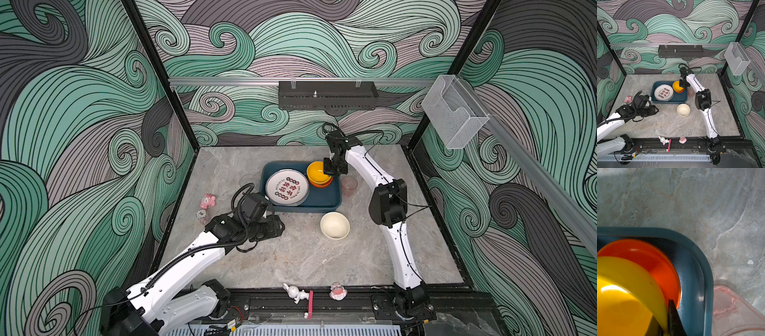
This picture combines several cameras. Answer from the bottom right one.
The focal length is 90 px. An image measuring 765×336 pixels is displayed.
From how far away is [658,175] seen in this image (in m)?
0.132

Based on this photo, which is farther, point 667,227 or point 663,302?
point 667,227

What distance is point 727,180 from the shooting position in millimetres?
139

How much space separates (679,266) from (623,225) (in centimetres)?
11.2

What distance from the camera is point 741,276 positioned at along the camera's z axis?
16.8cm

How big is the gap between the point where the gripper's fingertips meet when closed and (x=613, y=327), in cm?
6.5

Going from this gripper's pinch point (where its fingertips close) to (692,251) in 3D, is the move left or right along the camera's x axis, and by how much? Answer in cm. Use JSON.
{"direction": "right", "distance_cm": 2.6}

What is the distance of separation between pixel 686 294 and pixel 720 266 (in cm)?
7.1

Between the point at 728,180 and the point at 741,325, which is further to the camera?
the point at 728,180

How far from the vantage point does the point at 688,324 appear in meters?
0.167

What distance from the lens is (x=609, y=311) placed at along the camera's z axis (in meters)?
0.096

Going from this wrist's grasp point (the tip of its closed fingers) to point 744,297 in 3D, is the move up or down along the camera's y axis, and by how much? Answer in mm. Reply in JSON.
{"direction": "down", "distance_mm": 21}

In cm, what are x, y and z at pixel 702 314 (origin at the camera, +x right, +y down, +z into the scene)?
(2.0, 5.8, 9.9)

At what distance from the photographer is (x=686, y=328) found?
0.575ft

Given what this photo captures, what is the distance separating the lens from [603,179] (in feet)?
0.419

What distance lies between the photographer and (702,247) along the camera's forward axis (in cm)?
15.6

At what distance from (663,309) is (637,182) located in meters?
0.160

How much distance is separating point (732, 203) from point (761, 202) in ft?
0.119

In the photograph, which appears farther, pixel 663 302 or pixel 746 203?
pixel 746 203

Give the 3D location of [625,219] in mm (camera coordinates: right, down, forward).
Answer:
(-91, -50, 141)

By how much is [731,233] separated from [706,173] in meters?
0.085

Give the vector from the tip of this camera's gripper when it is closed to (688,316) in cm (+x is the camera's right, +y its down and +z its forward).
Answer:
(2.9, 5.4, 7.3)

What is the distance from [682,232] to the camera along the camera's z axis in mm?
150

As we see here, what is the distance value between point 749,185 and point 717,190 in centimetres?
3.9

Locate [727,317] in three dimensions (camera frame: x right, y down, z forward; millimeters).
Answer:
(47, 65, 110)
